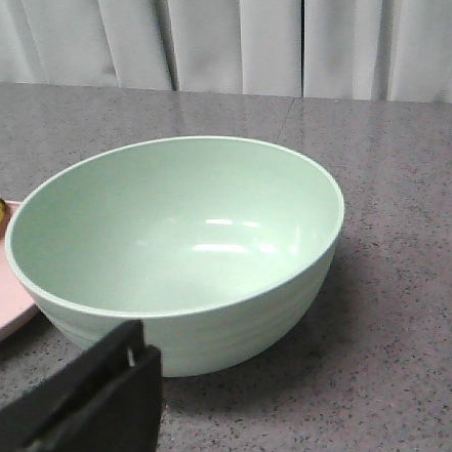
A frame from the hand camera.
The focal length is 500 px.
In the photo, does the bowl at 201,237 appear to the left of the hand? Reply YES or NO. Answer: YES
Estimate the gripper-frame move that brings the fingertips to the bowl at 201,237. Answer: left by 0.084 m, down by 0.089 m, forward by 0.277 m
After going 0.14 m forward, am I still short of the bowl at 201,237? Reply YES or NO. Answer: YES
